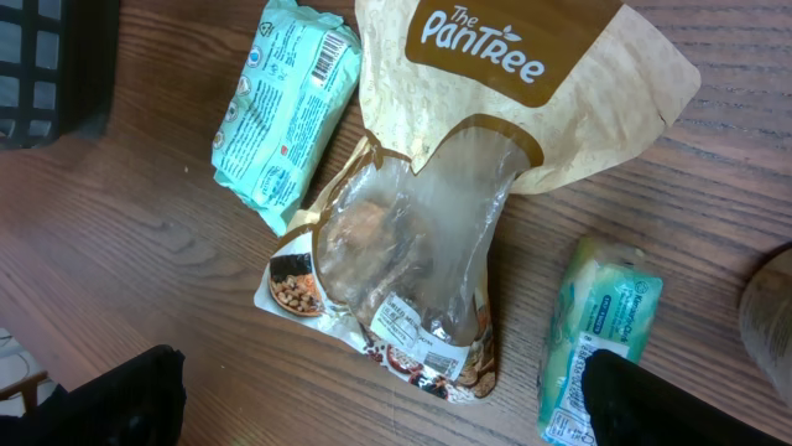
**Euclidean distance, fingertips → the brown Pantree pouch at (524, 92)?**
About 4.0 inches

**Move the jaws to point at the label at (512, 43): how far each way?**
1.7 inches right and 2.7 inches up

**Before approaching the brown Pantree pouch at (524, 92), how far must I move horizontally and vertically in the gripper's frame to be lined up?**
1.8 inches right and 2.1 inches up

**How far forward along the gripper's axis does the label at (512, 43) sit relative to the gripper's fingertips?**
About 3.5 inches

